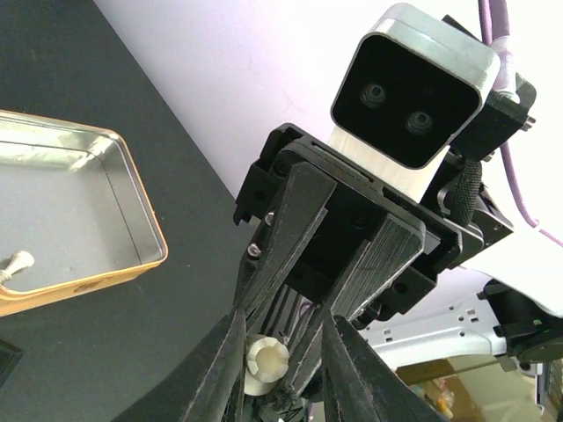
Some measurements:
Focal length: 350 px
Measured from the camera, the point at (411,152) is 5.1 inches away.
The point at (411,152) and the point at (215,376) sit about 4.1 inches from each other.
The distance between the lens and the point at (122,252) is 16.8 inches.
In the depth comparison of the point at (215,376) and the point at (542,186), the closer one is the point at (215,376).
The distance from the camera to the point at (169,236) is 20.2 inches.
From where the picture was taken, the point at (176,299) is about 18.4 inches away.
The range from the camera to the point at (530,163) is 22.9 inches.
